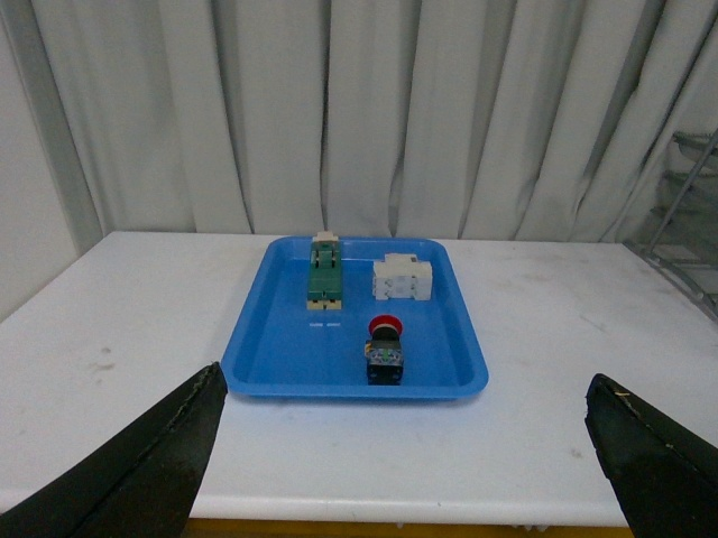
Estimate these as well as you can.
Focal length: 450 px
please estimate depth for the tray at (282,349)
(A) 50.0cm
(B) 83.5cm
A
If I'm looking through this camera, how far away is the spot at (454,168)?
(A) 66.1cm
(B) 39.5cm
A
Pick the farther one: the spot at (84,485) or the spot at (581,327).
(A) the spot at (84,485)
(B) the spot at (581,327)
B
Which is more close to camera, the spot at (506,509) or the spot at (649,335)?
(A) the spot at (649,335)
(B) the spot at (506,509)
B
